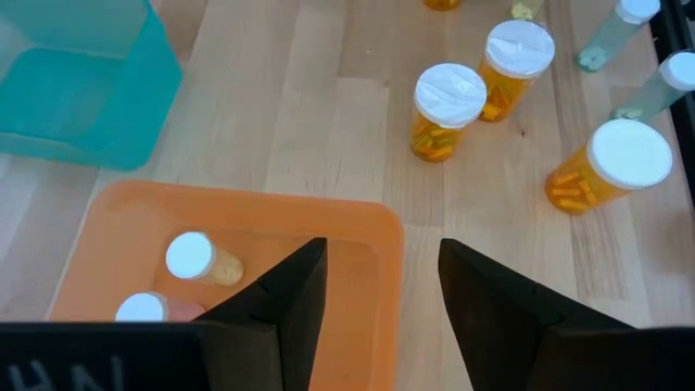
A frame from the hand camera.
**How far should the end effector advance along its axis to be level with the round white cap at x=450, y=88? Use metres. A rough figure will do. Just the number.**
0.14

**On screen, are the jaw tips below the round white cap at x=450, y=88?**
yes

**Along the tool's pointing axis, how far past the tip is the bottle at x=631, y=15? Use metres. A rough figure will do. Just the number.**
0.19

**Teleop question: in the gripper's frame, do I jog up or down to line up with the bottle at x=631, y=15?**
up

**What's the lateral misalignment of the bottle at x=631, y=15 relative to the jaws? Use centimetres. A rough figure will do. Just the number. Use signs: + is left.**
-19

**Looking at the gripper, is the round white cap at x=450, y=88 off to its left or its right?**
right

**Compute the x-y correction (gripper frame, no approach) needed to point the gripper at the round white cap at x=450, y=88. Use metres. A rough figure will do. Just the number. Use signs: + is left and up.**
[-0.05, 0.05]

